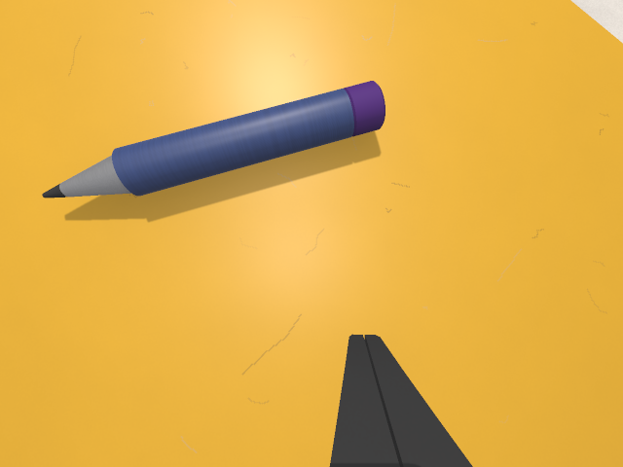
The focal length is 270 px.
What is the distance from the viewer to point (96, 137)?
0.114m

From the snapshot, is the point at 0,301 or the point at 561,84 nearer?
the point at 0,301

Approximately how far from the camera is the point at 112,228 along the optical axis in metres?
0.110

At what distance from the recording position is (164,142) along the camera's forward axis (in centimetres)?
9.6

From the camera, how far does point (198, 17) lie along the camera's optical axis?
12.3cm

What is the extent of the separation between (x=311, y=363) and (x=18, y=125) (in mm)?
158

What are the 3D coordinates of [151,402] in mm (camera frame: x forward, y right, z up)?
(102, -61, -65)

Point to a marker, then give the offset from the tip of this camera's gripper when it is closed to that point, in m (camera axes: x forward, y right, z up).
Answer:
[231,143], offset (0.008, -0.046, 0.068)

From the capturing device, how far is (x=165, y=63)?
120 millimetres

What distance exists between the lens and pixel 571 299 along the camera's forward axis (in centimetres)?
11.3

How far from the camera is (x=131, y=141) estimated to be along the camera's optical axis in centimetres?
11.5

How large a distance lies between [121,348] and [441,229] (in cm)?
13.8

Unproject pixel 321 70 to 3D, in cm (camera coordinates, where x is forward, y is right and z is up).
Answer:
(12.2, 0.5, 7.4)

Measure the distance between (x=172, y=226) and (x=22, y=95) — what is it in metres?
0.088

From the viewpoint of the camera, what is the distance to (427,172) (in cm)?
11.7

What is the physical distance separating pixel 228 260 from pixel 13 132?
0.107 metres
